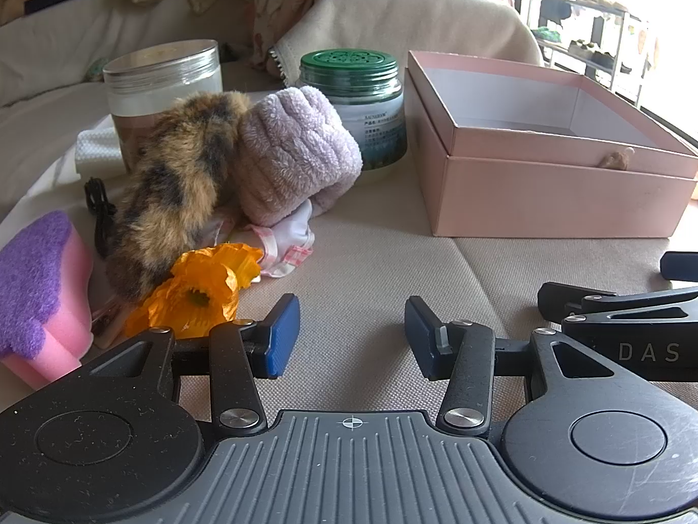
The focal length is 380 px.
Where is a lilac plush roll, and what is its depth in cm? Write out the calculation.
Location: (294, 154)
Opposite edges: (232, 174), (350, 135)
Apparent size = sqrt((350 - 232)^2 + (174 - 135)^2) = 124 px
Actual size: about 6.0 cm
Depth = focal length * actual size / apparent size = 380 * 6.0 / 124 = 18.4 cm
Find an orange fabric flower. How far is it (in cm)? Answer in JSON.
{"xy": [202, 287], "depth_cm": 11.9}
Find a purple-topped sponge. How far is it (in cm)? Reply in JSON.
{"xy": [29, 292], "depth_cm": 11.2}
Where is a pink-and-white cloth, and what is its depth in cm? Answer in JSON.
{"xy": [286, 243], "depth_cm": 19.0}
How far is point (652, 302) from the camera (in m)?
0.109
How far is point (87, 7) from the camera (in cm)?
76.4
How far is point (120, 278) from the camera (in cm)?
13.1
